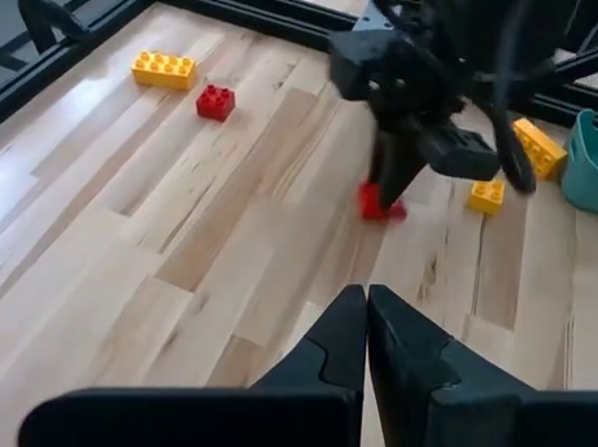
The width of the red block @ 215,101 is 3.9 centimetres.
A string stretched from the yellow brick @ 161,69 to the yellow block @ 548,156 would measure 44.1 centimetres.
The physical length of the yellow brick @ 161,69 comes to roughly 7.0 centimetres.
The yellow brick @ 161,69 is approximately 3.6 centimetres in width.
